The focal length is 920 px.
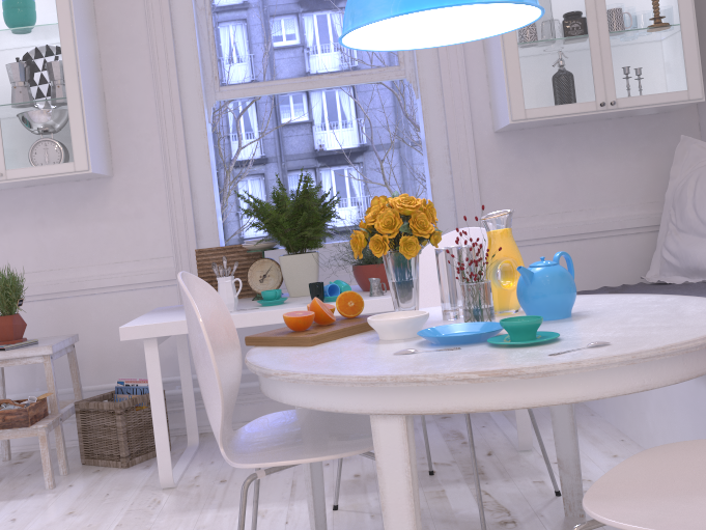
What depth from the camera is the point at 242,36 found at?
440 cm

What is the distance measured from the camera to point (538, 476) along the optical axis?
10.2 feet

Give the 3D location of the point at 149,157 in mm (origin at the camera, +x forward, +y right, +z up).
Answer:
(4271, -957, 508)

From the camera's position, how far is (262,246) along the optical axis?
3840 mm

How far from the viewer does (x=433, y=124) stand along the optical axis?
4.33 meters

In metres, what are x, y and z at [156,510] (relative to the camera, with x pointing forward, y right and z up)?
(3.15, -0.67, -0.84)

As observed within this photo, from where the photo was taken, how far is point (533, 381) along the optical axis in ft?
5.45

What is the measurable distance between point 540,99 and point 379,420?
8.17ft

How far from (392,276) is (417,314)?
20cm

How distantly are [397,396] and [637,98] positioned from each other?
2638 millimetres

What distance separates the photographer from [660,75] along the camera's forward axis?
3.91m

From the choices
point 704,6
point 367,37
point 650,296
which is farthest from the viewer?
point 704,6

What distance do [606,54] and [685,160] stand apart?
24.5 inches

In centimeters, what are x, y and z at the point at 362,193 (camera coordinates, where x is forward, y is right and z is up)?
(764, 8, 60)

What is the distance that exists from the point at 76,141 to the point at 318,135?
3.88m

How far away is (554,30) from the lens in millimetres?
3893

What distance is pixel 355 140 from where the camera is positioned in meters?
7.61

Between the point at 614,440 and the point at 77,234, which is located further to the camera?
the point at 77,234

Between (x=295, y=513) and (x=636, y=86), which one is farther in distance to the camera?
(x=636, y=86)

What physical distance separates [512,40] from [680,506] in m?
2.79

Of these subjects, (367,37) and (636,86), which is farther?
(636,86)

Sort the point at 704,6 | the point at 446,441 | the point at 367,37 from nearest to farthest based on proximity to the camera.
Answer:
the point at 367,37 → the point at 446,441 → the point at 704,6

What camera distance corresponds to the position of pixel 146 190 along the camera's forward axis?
14.0 ft
